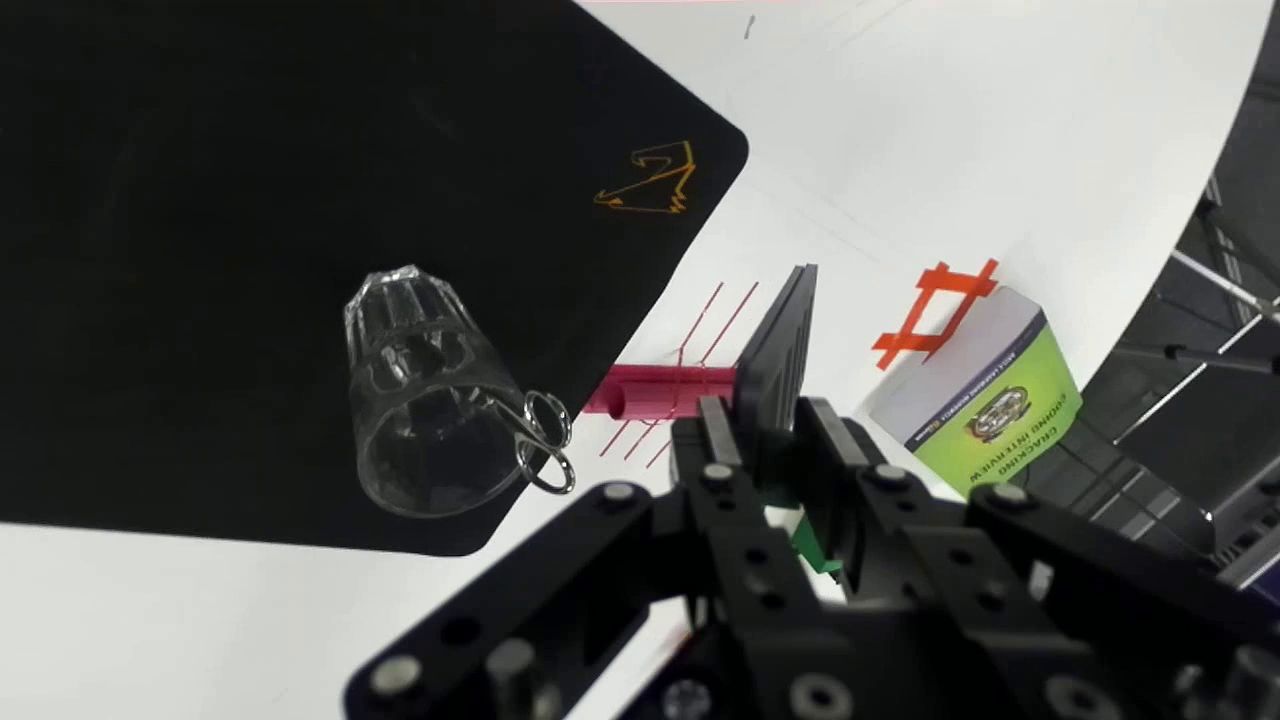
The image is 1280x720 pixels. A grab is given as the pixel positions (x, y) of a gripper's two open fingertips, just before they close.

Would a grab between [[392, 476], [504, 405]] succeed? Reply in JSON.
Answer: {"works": false, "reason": "too_narrow"}

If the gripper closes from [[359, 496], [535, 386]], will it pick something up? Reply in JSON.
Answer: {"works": true}

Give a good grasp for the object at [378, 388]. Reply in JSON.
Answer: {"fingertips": [[346, 477], [544, 401]]}

